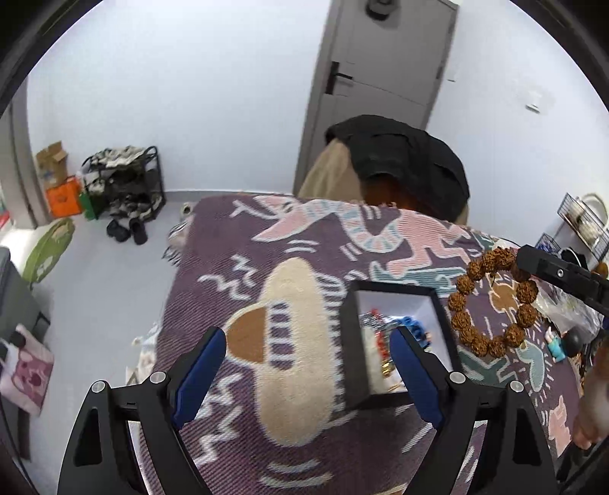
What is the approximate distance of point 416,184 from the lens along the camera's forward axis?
609 millimetres

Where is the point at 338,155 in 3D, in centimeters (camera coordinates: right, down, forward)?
(8.4, -28.6, 56.5)

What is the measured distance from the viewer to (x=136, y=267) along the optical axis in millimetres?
1121

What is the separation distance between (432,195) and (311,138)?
3.599ft

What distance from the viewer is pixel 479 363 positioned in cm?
23.6

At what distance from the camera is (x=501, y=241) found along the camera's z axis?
503 mm

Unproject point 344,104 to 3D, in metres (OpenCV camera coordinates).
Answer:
(0.248, -1.050, 1.256)

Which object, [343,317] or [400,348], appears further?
[343,317]

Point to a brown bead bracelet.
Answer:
(491, 301)

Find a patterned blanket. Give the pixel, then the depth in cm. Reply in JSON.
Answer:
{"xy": [267, 248], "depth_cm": 32.3}

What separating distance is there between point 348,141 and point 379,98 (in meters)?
1.126

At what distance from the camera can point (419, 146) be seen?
57.6cm

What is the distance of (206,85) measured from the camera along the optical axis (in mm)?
1035

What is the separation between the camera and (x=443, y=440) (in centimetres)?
4.3

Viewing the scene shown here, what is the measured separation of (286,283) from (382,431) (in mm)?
200

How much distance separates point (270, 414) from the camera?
0.174 metres

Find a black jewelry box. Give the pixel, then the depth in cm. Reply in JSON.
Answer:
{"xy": [445, 324], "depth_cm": 20.8}

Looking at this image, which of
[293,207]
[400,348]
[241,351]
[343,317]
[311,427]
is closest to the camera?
[400,348]

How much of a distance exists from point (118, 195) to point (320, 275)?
1.749 meters

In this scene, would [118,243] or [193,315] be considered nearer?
[193,315]
